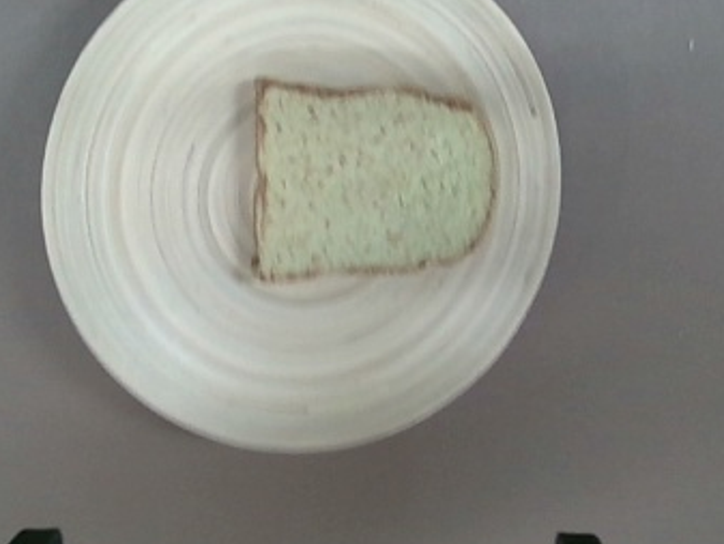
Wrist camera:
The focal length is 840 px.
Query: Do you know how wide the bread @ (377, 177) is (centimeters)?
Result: 14.0 centimeters
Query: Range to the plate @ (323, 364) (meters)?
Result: 0.524 meters
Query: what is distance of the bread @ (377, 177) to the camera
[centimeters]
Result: 49.0 centimeters
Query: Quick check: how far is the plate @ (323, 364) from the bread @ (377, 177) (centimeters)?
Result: 12.3 centimeters
